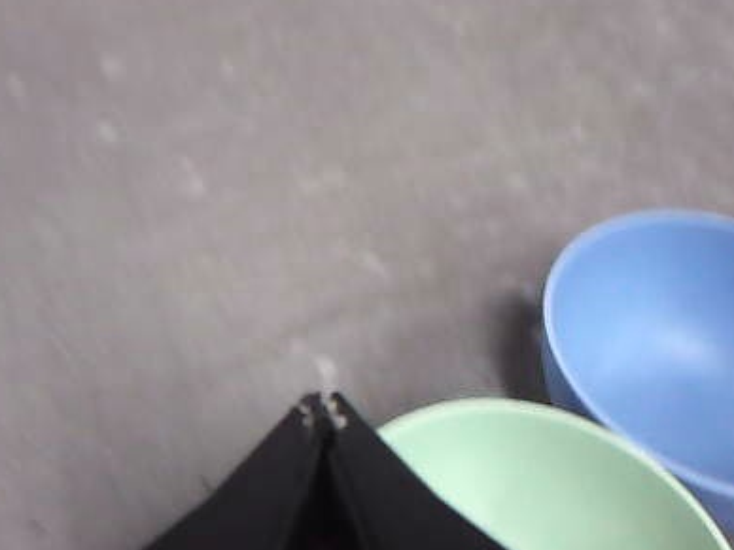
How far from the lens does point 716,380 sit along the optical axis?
0.43m

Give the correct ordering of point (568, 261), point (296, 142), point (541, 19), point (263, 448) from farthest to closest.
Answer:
point (541, 19)
point (296, 142)
point (568, 261)
point (263, 448)

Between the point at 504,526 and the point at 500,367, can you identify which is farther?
the point at 500,367

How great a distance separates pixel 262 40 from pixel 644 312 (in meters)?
0.36

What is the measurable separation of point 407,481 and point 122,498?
31.3 centimetres

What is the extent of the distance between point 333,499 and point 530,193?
17.83 inches

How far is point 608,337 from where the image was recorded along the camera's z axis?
0.44 meters

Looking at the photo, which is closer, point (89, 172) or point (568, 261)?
point (568, 261)

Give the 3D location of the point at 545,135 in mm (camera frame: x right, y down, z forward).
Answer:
(120, -95, 584)

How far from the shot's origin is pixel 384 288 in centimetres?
48.1

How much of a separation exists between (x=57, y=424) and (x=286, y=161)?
0.744 ft

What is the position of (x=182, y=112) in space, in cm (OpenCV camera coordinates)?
(-12.8, -11.3, 58.5)

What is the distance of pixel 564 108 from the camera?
0.61 metres

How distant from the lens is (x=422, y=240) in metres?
0.51

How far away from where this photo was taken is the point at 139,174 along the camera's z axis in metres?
0.54

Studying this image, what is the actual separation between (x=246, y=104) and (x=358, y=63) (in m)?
0.10

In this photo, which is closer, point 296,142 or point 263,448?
point 263,448

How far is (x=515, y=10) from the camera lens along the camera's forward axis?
0.70 meters

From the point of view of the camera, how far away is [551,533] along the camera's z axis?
0.35m

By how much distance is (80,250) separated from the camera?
1.601ft

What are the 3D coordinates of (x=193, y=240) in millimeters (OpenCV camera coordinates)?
(-101, -20, 498)

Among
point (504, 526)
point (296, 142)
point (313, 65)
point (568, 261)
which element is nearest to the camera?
point (504, 526)

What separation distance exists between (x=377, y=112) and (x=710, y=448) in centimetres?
30.8
